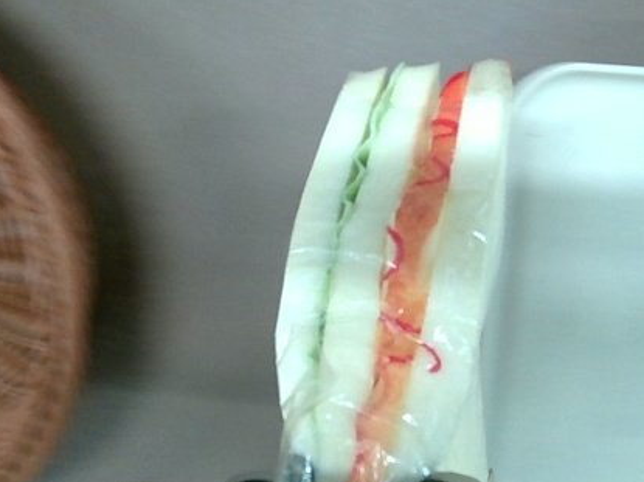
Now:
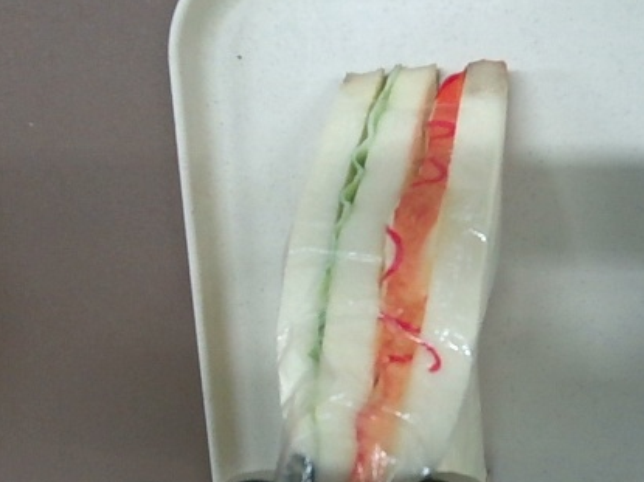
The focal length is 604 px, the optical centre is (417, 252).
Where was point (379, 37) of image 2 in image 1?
[633, 129]
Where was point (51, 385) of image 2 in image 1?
hidden
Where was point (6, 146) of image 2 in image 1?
hidden
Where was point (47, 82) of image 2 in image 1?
hidden
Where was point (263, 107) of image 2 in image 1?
[539, 169]
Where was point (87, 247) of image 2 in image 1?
hidden
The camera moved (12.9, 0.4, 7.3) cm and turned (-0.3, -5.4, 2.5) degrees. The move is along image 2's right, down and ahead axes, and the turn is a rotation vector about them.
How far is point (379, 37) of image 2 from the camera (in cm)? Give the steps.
Same point in image 1: (633, 129)
Lens distortion: small
With the camera's turn undone = (633, 129) rotated by (0.3, 5.4, -2.5) degrees = (694, 110)
Disparity in x = 694 - 379 = 315 px
Pixels from centre = 694 - 417 = 277 px
Depth = (focal length * move right - pixels from centre * move ahead) / disparity = (604 * 12.9 - 277 * 7.3) / 315 = (7791.6 - 2022.1) / 315 = 5769.5 / 315 = 18.3 cm
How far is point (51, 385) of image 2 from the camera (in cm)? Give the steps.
Same point in image 1: hidden, so can't triangulate
Estimated depth ≈ 24.1 cm
